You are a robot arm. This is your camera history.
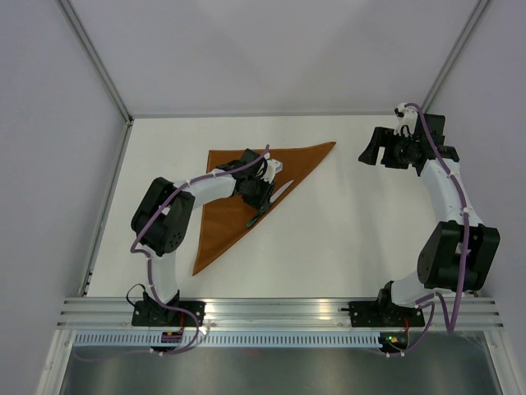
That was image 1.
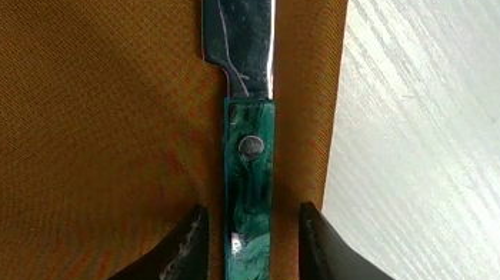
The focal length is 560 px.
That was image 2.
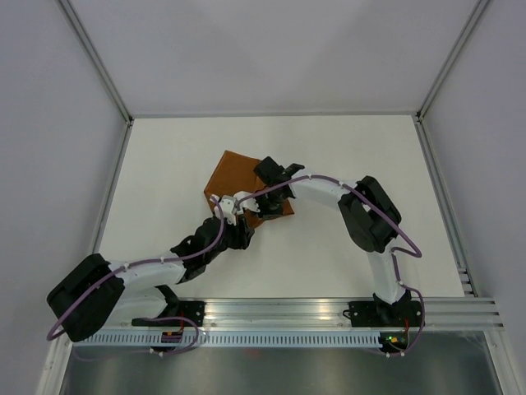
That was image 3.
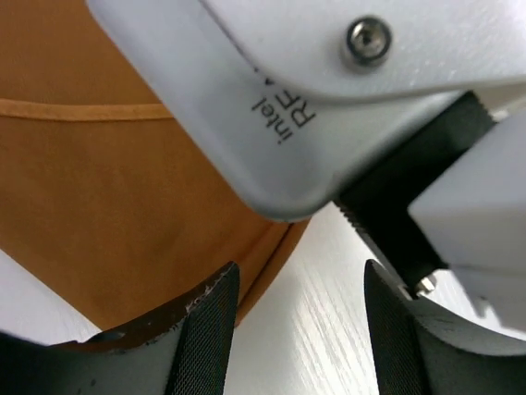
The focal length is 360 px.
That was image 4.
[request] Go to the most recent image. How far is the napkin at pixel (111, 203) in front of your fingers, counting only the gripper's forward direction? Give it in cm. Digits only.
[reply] 3.9
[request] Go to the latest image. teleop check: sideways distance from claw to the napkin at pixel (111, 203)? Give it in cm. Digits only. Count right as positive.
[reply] -9.1
